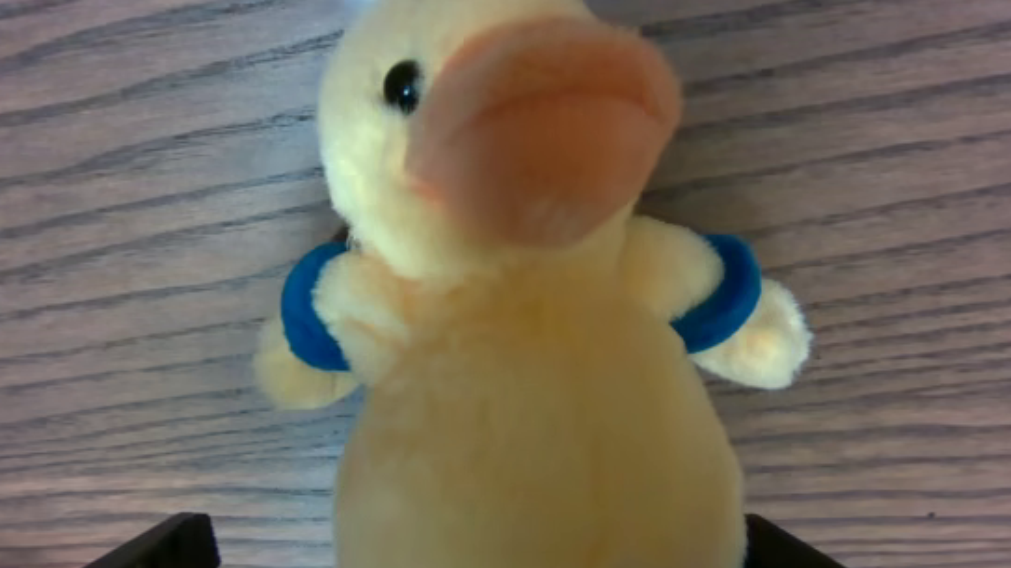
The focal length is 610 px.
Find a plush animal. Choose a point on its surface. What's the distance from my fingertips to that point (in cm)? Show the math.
Where the fingertips would meet: pixel (457, 550), depth ≈ 9.5 cm
Plush animal: pixel (514, 304), depth ≈ 7.9 cm
Ahead = object depth − fingertip depth = 7.9 − 9.5 = -1.6 cm
Right of the fingertips ≈ 0.8 cm
Down from the fingertips ≈ -3.8 cm
Total distance = √(ahead² + right² + down²) = √((-1.6)² + 0.8² + (-3.8)²) = 4.2 cm
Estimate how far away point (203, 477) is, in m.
0.155
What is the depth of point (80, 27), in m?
0.111
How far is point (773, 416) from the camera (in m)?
0.142
